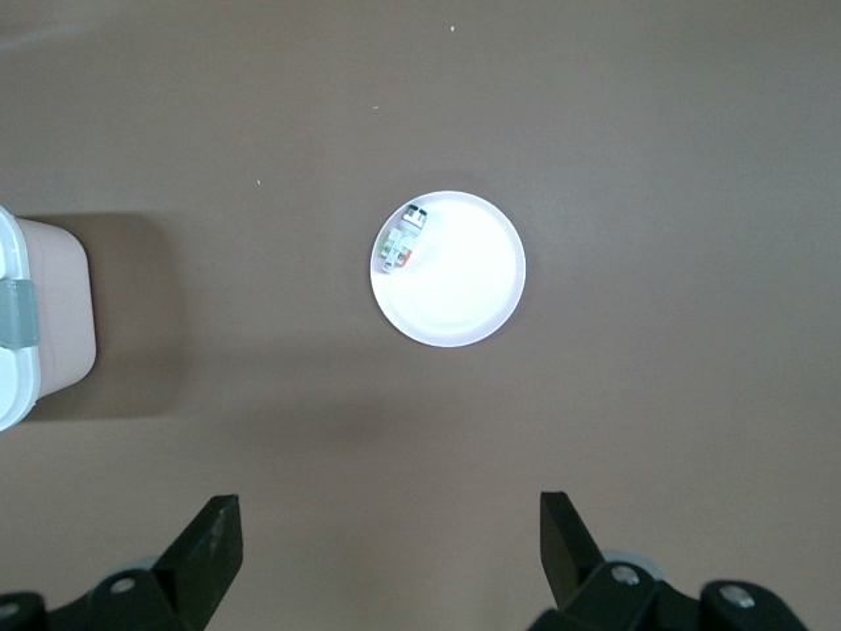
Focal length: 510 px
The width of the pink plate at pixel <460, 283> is 18.4 cm.
